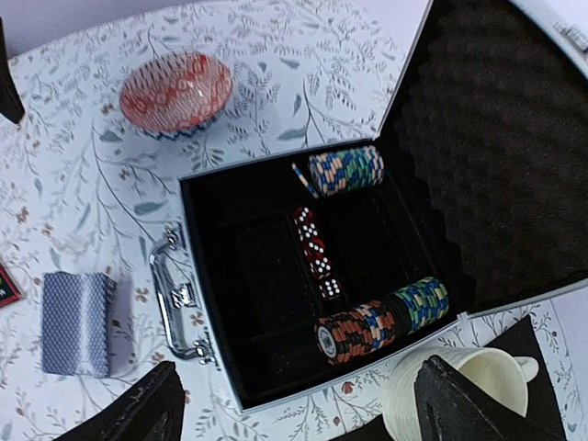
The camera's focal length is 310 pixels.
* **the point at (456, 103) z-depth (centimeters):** 19.8
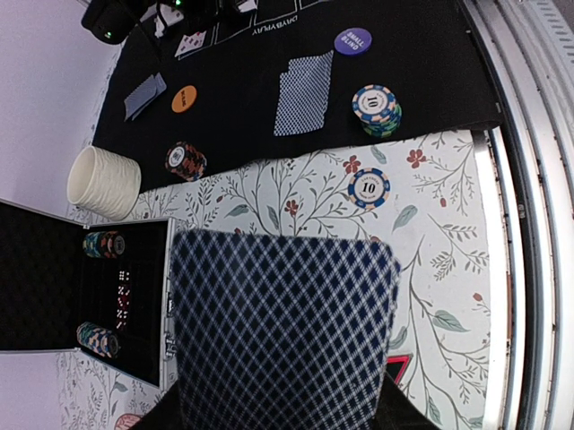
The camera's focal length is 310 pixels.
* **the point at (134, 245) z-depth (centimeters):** 38.2
